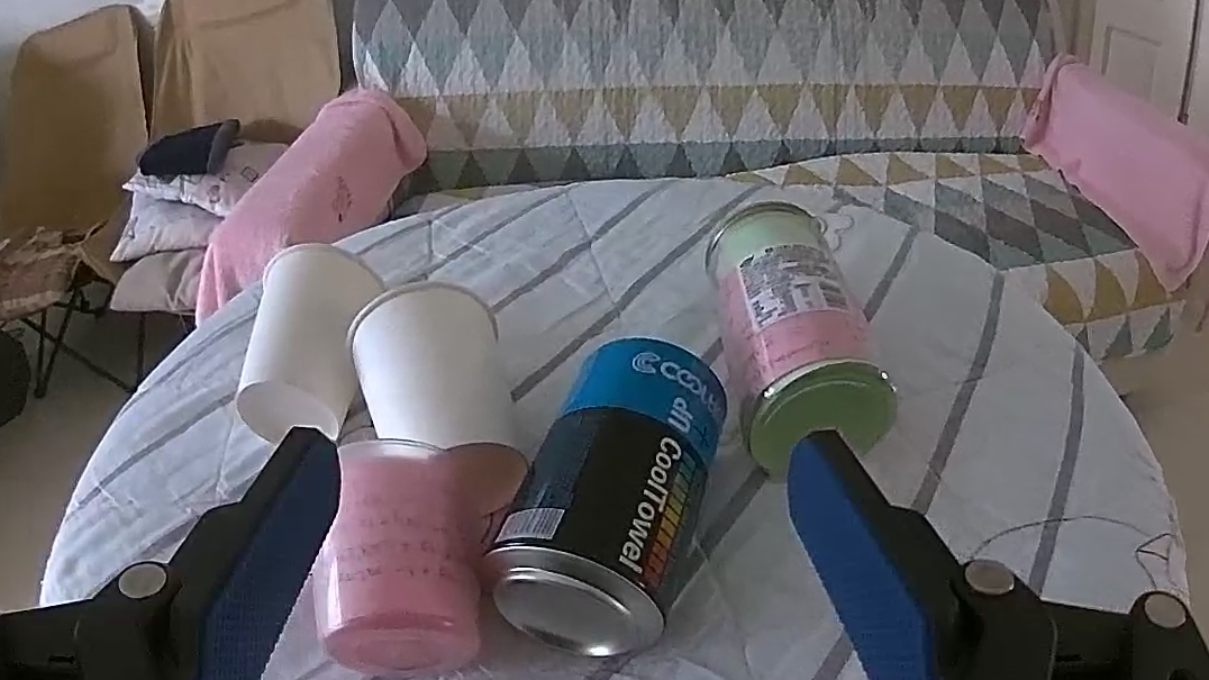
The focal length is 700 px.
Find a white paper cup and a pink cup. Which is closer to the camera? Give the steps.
White paper cup: pixel (426, 344), depth ≈ 28.6 cm
Pink cup: pixel (394, 582), depth ≈ 19.5 cm
Depths: 19.5 < 28.6
Closer: pink cup
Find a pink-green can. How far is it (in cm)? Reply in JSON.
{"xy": [794, 324], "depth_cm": 26.7}
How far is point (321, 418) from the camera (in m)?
0.300
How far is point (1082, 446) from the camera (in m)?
0.248
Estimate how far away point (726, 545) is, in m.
0.250
